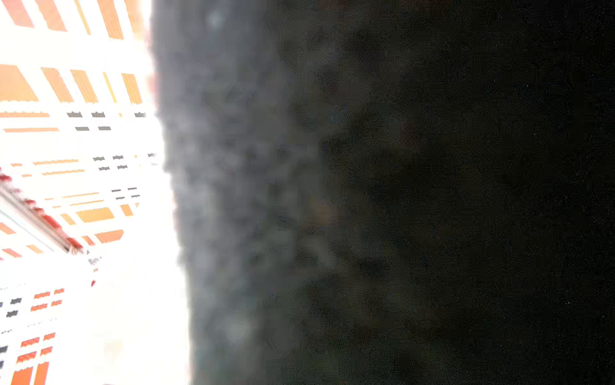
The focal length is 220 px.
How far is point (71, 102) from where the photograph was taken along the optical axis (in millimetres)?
406

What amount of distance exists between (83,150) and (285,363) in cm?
66.3

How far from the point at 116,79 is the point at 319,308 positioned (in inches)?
21.92

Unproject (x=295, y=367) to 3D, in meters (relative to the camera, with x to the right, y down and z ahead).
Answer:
(-0.003, 0.034, 0.044)

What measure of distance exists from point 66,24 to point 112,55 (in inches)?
2.26

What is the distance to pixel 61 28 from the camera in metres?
0.333

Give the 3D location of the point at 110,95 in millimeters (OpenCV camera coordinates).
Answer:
(-387, -173, 421)

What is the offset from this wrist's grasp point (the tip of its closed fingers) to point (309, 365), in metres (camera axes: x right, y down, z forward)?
(0.000, -0.018, -0.052)

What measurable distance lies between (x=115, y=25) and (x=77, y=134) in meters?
0.240

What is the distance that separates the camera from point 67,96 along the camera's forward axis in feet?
1.298

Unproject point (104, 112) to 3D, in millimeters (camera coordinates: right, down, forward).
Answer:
(-417, -147, 439)

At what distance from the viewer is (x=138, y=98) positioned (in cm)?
44.2

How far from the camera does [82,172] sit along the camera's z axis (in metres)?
0.507

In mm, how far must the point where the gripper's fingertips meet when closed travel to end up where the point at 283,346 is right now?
53

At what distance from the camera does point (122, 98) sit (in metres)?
0.433

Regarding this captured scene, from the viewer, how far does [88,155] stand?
48.6 cm

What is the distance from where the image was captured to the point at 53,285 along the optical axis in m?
0.622

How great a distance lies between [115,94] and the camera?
424 mm
